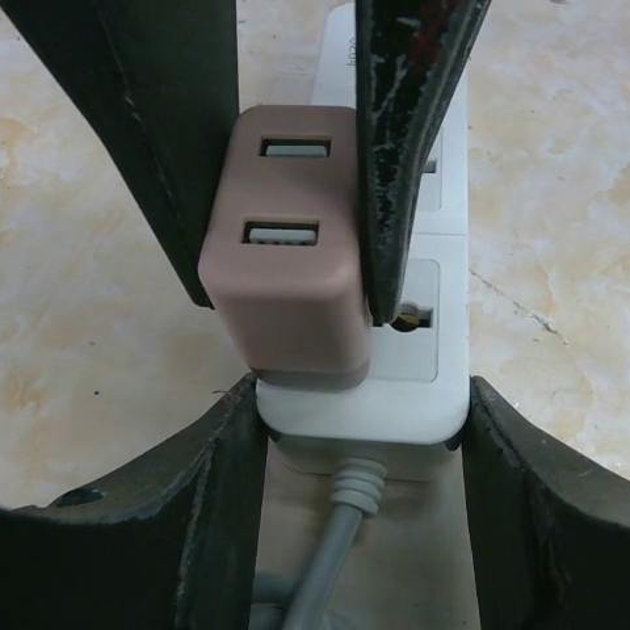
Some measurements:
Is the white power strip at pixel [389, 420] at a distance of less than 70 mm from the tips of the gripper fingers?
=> Yes
